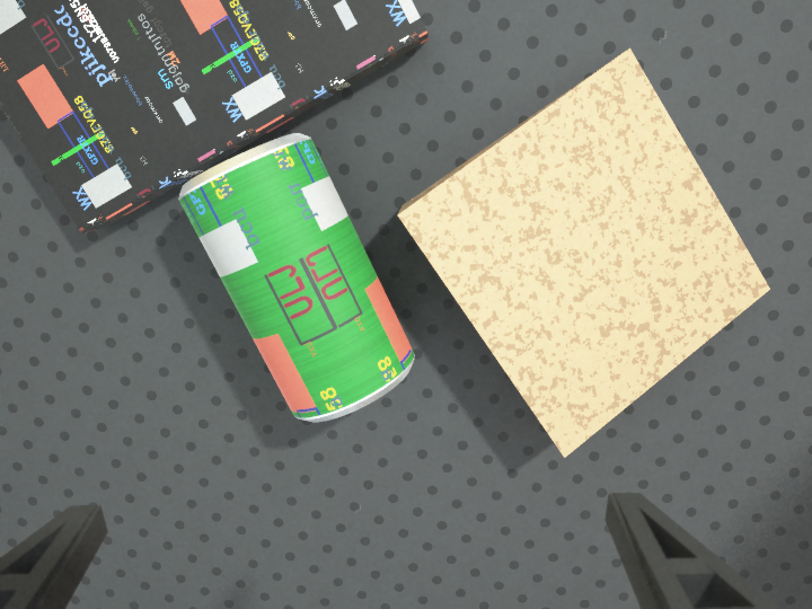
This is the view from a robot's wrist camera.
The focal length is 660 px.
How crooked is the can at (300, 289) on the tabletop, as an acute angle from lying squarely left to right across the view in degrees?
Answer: 65
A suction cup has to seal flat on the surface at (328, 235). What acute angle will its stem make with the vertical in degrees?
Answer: 51
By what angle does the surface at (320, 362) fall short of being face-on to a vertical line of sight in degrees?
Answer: 0
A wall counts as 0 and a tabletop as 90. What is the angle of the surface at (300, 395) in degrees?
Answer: 58
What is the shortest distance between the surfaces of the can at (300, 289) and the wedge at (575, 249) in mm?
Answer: 22
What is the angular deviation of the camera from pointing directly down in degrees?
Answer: 14
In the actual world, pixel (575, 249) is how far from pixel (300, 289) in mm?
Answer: 131
